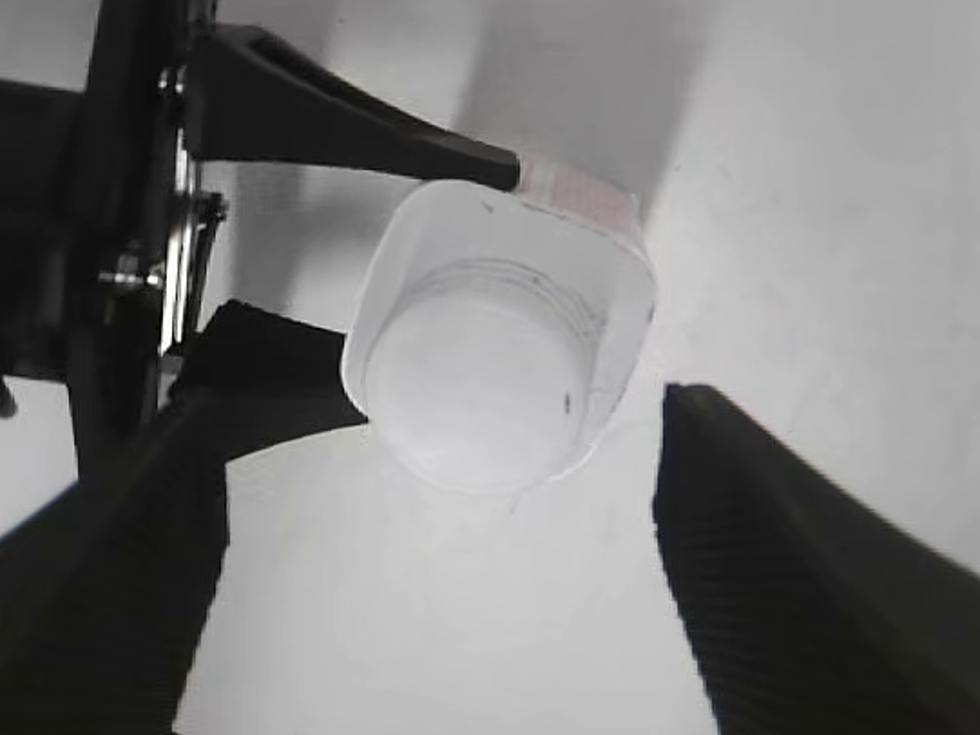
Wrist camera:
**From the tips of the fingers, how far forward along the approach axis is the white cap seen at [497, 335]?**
1.2 inches.

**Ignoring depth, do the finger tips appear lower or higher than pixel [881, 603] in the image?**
Higher.

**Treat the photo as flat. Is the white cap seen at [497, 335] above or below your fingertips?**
Above.

